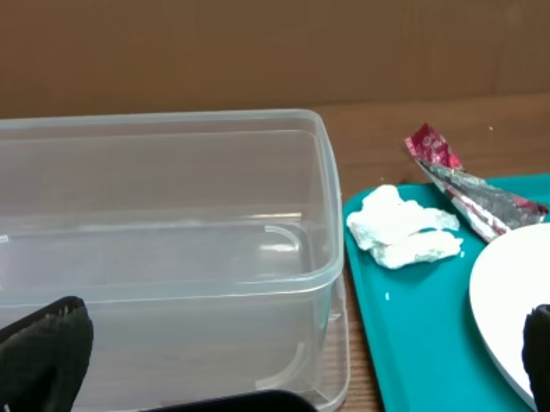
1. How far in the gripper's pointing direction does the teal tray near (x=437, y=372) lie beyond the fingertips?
4.5in.
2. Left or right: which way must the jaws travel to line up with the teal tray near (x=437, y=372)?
Right.
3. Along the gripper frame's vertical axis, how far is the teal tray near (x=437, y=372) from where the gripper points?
Down: 6.2in.
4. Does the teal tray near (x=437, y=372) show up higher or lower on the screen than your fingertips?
Lower.
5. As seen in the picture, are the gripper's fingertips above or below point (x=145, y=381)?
Above.
